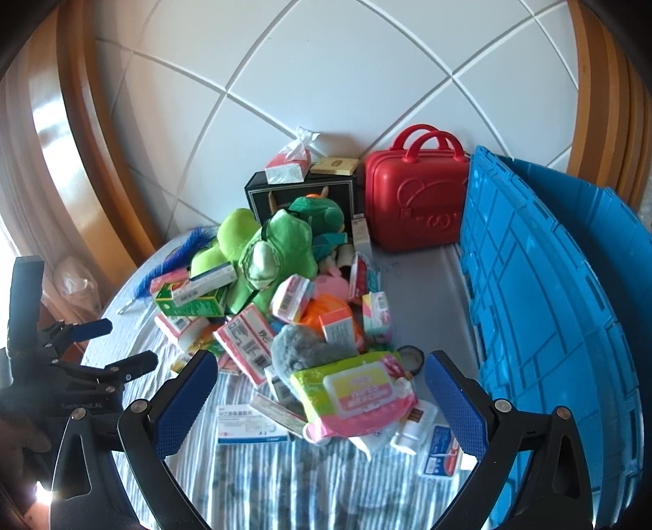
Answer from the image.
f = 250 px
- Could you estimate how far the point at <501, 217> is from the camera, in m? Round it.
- The depth is 0.26 m.
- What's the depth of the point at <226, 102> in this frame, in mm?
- The camera is 535 mm from the point at <226, 102>.
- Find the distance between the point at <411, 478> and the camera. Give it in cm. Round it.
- Close to 27 cm.
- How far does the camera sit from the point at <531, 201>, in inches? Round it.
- 8 in.
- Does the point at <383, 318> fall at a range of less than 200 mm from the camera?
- Nope.
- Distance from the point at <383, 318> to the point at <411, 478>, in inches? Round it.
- approx 10 in
